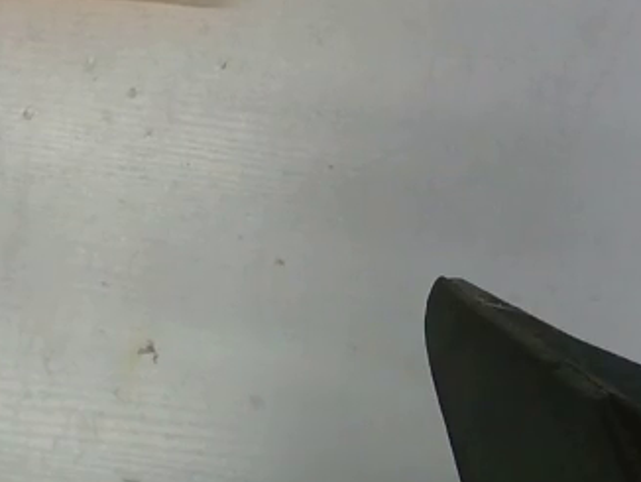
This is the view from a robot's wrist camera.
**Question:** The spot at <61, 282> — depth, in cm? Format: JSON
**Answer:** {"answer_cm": 29.5}

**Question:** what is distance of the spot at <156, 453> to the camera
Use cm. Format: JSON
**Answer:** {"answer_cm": 29.5}

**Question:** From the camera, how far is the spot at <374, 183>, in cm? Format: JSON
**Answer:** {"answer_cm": 30.1}

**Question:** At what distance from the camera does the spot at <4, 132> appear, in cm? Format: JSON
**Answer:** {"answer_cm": 29.6}

